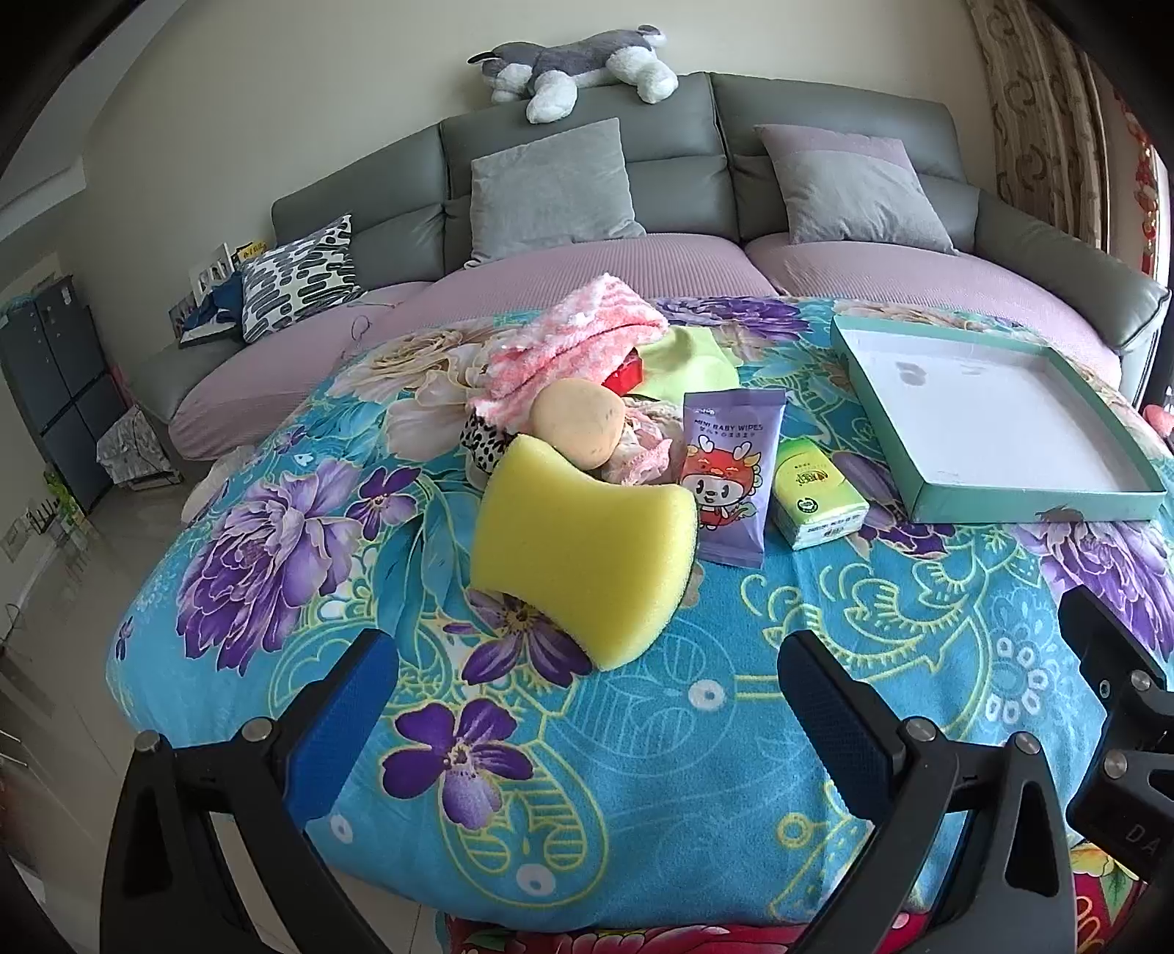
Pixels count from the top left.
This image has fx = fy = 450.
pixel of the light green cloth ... (687, 368)
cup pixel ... Not in this picture
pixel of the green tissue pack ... (815, 496)
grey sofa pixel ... (410, 235)
